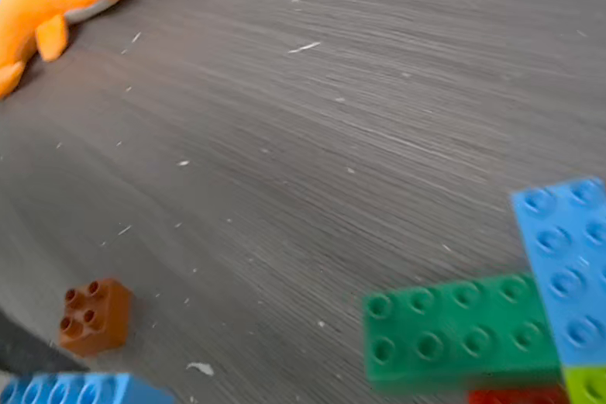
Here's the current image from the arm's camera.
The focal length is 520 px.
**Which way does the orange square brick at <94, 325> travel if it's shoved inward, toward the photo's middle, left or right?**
Right.

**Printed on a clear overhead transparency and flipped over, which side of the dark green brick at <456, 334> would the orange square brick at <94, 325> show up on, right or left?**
Right.

